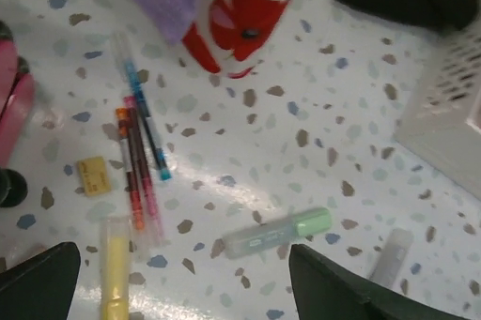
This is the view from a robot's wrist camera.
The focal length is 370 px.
Q: If the green marker at 276,233 had been mistakenly moved to exactly where the yellow marker at 115,286 is, which way would it need to go back in the image, left or right?
A: Right.
Q: Sweeping your eyes across this photo in one direction, from which side, right or left, should you start so that the yellow marker at 115,286 is seen before the green marker at 276,233?
A: Left.
